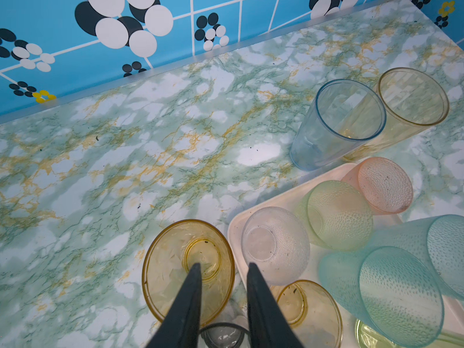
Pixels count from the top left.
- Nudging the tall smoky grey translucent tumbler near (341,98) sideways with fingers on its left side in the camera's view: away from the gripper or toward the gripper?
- away from the gripper
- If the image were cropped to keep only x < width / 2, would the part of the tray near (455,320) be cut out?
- yes
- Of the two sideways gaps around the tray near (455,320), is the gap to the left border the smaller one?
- no
